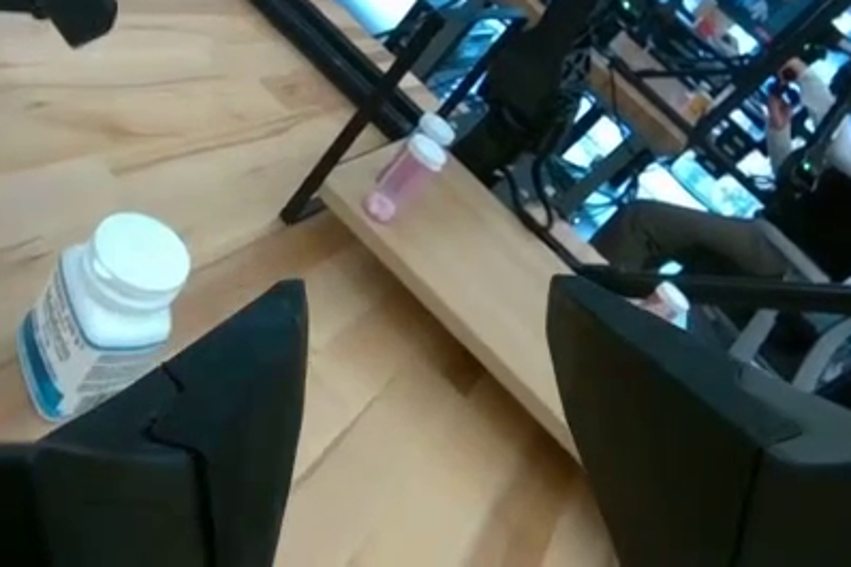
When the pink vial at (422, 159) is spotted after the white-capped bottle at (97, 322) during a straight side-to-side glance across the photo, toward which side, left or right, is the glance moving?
right
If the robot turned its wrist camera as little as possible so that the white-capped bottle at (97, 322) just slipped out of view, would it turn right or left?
right
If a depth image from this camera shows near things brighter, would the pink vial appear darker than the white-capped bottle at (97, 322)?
yes
